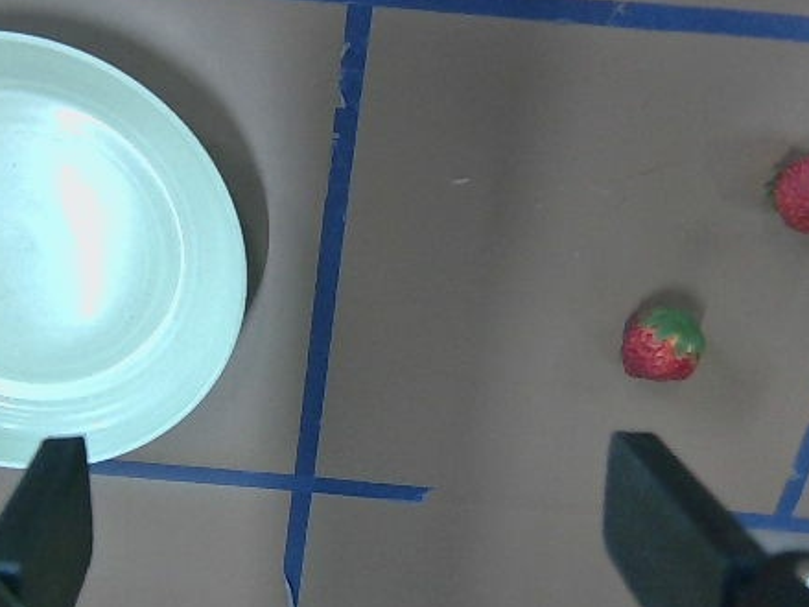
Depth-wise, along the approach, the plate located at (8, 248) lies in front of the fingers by 214 millimeters.
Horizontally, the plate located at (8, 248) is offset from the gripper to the left.
